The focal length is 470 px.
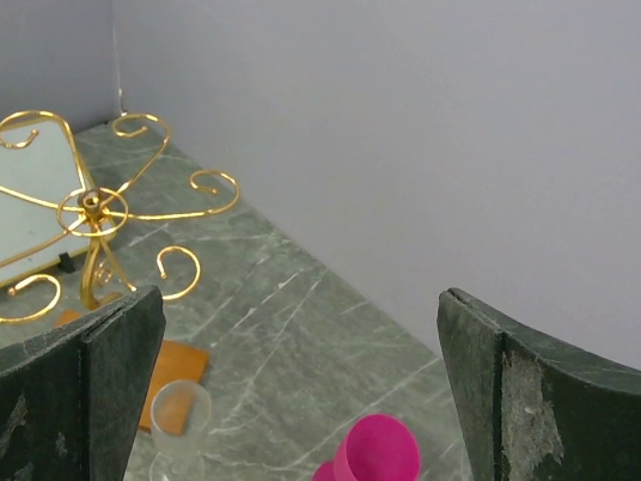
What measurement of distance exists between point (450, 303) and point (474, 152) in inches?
18.25

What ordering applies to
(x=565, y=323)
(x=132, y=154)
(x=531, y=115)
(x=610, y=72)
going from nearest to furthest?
(x=610, y=72) → (x=531, y=115) → (x=565, y=323) → (x=132, y=154)

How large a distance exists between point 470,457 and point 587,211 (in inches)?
18.58

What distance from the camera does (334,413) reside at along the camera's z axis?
26.51 inches

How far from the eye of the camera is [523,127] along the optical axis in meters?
0.509

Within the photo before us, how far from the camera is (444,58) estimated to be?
1.726 feet

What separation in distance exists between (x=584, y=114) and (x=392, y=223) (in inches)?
11.67

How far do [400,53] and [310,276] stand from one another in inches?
15.95

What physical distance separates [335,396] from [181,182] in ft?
1.590

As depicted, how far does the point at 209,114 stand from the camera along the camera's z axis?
2.726ft

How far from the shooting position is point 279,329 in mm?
739

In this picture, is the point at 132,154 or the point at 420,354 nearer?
the point at 420,354

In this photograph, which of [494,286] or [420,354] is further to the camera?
[420,354]

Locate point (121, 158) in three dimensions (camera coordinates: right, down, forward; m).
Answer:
(-0.378, -0.155, 0.888)

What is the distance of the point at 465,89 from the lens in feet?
1.733

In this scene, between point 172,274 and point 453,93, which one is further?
point 172,274

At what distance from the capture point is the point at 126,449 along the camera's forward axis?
4.67 inches

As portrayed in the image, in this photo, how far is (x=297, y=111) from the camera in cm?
70.2

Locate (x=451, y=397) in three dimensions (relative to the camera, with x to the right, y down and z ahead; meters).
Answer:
(0.205, 0.247, 0.737)

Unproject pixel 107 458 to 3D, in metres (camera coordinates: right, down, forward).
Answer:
(-0.049, 0.050, 0.106)

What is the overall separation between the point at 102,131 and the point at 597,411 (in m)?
1.005

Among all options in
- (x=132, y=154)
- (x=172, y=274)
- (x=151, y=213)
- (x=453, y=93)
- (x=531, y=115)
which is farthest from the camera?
(x=132, y=154)

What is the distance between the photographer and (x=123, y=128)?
94.4 centimetres
